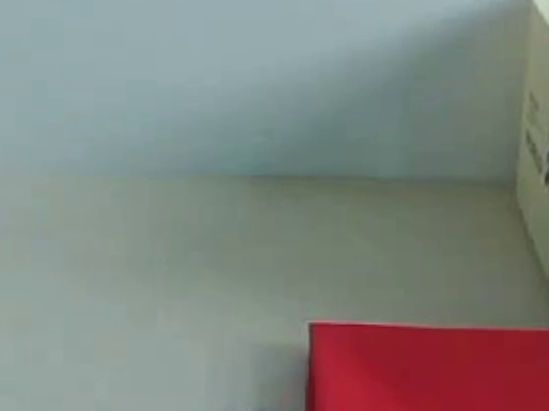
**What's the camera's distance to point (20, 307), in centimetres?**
53.5

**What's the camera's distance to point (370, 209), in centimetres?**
66.2

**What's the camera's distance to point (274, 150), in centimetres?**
69.5

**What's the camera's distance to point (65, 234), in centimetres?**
61.3

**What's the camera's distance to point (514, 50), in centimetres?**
66.1

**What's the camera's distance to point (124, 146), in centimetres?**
69.3

